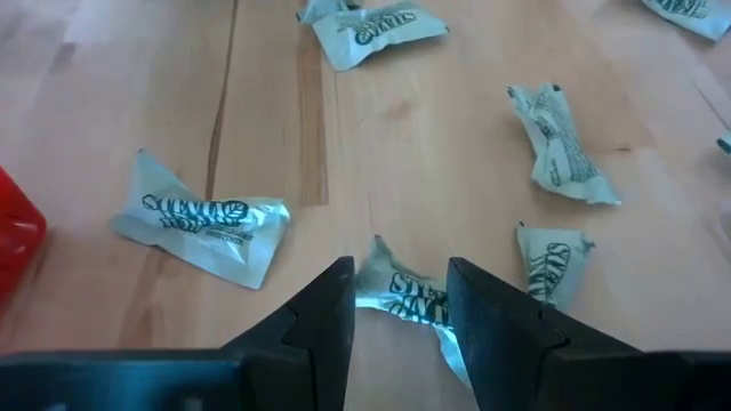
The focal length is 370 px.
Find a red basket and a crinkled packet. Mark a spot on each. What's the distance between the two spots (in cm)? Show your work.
Red basket: at (21, 217), depth ≈ 11.7 cm
Crinkled packet: at (222, 234), depth ≈ 12.4 cm
Offset in the image plane ≈ 6.3 cm
Depth offset = 12.4 − 11.7 = 0.7 cm
Distance = √(offset in the image plane² + depth offset²) = √(6.3² + 0.7²) = 6.3 cm
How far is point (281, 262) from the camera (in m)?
0.124
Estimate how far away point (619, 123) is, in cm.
15.2
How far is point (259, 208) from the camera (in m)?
0.126
